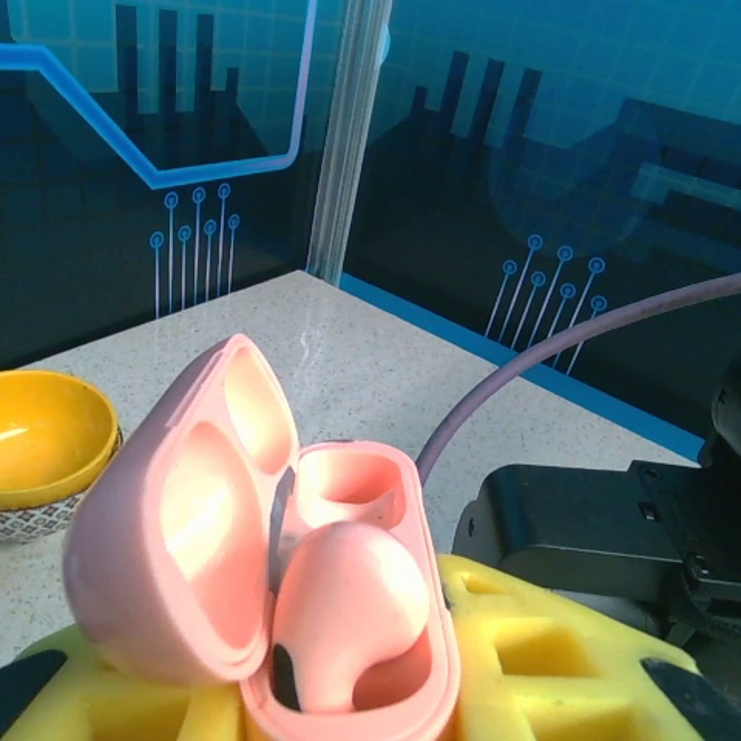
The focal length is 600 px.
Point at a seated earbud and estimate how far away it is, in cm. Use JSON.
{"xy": [351, 610], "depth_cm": 5.3}
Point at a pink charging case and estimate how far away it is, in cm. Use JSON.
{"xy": [169, 593], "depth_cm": 4.7}
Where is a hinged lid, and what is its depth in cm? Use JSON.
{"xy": [204, 575], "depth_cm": 5.7}
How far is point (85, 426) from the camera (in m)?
0.412
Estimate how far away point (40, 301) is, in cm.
54.0
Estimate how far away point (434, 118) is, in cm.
70.8
